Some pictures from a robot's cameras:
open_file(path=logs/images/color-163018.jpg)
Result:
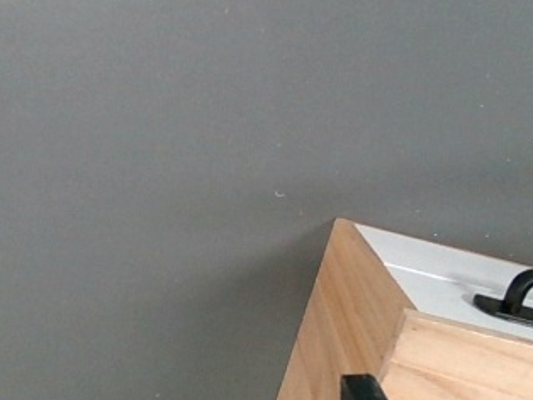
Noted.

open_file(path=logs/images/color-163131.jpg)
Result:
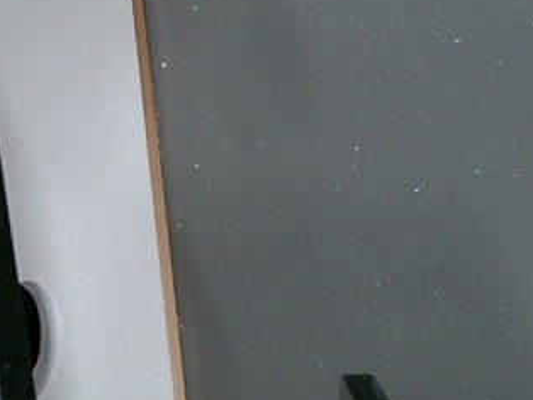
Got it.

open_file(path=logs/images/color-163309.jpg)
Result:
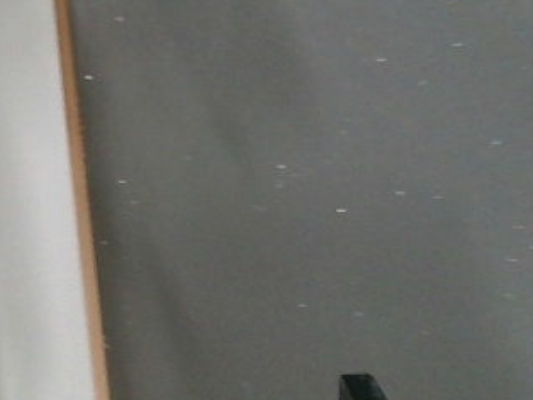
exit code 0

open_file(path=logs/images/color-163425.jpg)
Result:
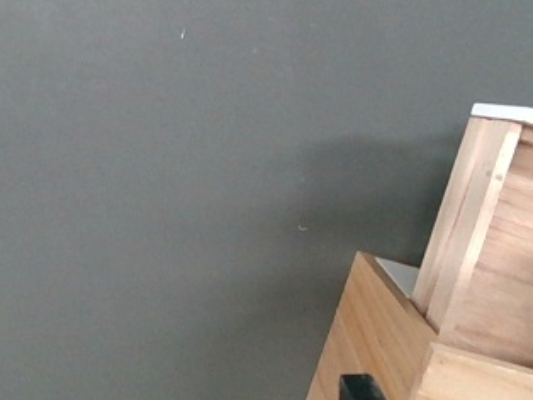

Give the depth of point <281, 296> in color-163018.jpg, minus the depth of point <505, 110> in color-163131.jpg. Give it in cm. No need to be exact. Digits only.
37
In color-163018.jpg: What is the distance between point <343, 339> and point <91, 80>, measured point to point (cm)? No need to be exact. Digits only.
30
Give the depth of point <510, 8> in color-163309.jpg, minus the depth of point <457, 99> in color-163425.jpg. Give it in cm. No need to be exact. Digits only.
-37
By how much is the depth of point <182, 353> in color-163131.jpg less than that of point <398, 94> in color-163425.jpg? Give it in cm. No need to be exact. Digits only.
27
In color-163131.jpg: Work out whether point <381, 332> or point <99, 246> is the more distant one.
point <381, 332>
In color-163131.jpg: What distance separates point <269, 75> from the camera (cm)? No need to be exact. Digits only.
28
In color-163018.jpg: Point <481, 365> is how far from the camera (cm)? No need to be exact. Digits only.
41
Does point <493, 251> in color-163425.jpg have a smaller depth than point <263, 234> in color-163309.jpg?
no
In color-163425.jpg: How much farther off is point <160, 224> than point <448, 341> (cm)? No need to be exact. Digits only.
16
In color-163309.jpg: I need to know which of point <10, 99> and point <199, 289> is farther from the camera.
point <199, 289>
